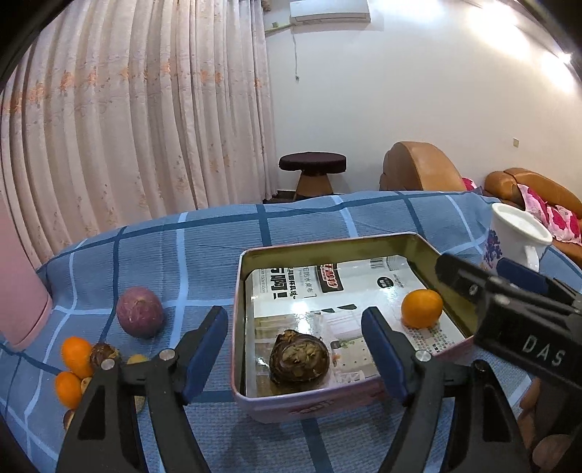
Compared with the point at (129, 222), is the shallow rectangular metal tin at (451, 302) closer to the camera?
yes

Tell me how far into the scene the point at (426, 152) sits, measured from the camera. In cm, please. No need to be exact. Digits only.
106

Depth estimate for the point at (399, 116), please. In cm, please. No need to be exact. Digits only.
182

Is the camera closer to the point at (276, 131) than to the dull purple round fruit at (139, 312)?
no

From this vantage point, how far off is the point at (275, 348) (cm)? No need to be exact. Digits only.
15

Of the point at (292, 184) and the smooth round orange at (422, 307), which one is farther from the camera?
point at (292, 184)

